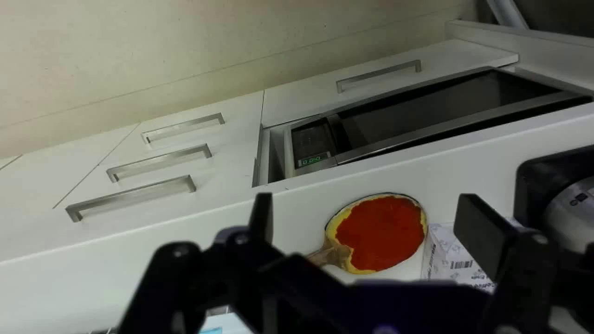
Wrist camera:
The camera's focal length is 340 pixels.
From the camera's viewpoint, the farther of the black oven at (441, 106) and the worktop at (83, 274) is the black oven.
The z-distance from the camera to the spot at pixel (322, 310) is 8 cm.
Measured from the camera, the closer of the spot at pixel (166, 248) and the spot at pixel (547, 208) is the spot at pixel (166, 248).
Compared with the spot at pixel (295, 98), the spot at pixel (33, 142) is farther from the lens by 32 cm.
